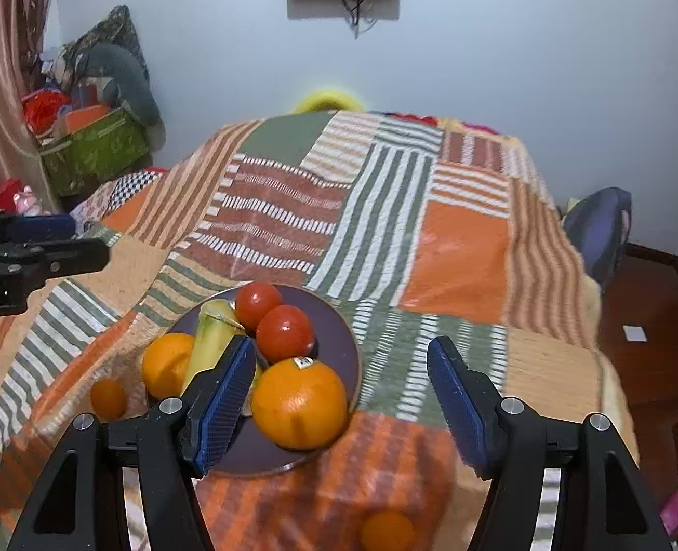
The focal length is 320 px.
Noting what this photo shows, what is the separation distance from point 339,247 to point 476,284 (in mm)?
167

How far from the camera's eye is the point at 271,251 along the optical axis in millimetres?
395

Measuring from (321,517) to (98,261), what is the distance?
0.210m

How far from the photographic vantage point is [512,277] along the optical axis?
327 millimetres

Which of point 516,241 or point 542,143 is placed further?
point 542,143

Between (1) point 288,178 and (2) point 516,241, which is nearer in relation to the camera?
(2) point 516,241

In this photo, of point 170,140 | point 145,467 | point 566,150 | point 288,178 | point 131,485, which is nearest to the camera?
point 145,467

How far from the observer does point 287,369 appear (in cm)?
20.8

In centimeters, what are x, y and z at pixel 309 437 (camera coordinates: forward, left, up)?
(18.9, 1.9, -10.5)

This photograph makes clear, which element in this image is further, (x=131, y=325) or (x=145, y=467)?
(x=131, y=325)

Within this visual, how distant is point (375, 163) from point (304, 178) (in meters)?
0.113

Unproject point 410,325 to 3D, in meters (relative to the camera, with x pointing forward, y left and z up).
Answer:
(0.291, -0.066, -0.047)

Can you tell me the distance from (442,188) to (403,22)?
0.870 m

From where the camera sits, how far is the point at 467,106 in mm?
1013

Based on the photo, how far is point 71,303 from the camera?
0.301 m

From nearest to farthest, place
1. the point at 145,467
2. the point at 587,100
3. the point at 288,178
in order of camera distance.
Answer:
1. the point at 145,467
2. the point at 288,178
3. the point at 587,100

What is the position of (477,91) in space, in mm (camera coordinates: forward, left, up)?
(961, -512, 673)

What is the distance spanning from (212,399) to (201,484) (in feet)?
0.573

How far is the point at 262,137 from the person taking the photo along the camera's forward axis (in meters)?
0.474

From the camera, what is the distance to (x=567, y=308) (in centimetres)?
31.5

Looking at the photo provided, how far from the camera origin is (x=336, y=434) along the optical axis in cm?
20.4

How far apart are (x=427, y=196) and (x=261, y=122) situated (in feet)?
1.024

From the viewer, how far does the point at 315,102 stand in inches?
43.46
